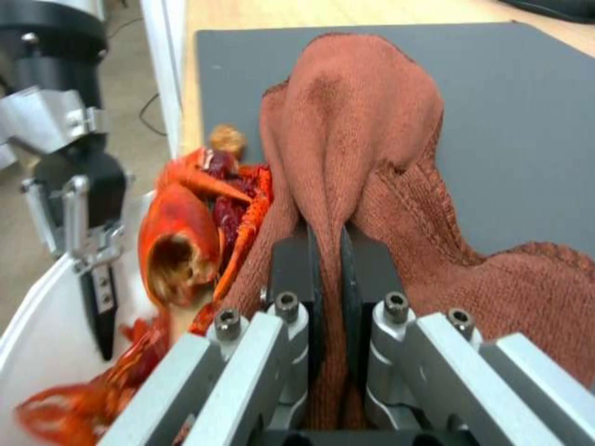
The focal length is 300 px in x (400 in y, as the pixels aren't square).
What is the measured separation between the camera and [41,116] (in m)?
0.190

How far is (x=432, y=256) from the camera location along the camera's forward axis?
0.430ft

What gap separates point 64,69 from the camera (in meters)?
0.204

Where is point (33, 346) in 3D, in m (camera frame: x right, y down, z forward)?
(-0.169, 0.059, 0.192)

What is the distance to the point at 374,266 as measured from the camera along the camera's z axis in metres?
0.095

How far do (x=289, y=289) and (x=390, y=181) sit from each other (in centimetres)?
6.9

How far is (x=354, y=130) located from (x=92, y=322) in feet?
0.718

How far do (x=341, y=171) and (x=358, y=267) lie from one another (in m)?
0.038

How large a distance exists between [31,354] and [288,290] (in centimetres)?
20.1

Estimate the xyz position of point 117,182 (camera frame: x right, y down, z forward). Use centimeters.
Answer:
(-13.2, -2.3, 21.9)

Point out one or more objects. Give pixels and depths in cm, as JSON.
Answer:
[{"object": "towel", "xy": [352, 124], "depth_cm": 13.0}, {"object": "container", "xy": [37, 323], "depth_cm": 19.6}]

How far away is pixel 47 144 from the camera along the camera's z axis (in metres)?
0.194

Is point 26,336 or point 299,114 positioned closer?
point 299,114

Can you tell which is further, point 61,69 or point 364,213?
point 61,69

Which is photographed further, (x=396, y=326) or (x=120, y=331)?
(x=120, y=331)

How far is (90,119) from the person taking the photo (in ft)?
0.689

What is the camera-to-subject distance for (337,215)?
116mm

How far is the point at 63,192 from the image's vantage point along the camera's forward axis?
205 mm
